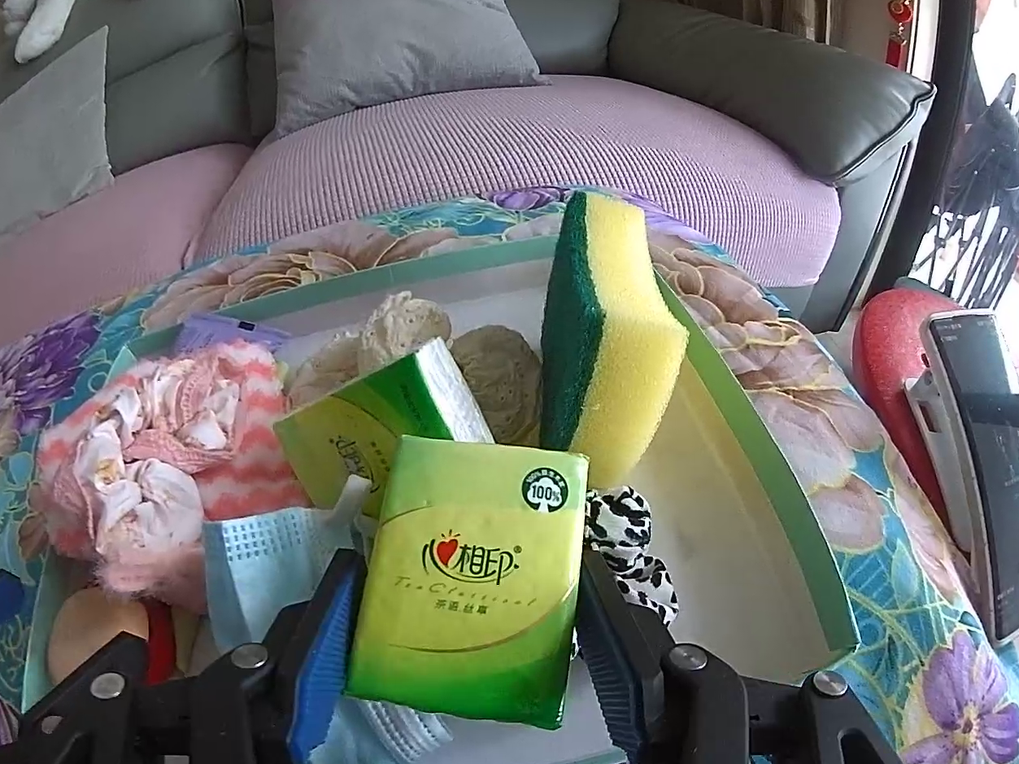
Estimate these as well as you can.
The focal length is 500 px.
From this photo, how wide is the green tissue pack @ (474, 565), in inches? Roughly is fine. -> 2
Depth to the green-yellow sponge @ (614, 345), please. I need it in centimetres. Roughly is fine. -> 12
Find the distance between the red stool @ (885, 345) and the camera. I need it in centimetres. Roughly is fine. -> 24
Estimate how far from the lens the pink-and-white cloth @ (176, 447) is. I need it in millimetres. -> 151
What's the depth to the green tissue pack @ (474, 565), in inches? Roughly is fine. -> 4
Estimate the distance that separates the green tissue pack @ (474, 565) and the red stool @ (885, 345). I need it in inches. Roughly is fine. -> 12
